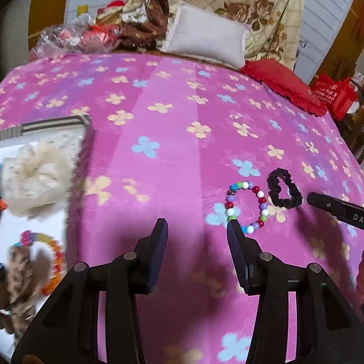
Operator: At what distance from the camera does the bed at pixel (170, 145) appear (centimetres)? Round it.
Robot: About 23cm
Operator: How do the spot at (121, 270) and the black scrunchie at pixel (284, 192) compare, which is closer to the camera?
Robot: The spot at (121, 270)
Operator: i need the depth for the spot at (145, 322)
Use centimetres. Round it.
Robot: About 11cm
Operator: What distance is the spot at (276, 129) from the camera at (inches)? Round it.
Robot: About 13in
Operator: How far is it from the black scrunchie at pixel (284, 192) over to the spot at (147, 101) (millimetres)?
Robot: About 280mm
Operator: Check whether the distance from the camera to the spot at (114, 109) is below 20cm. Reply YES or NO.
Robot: NO
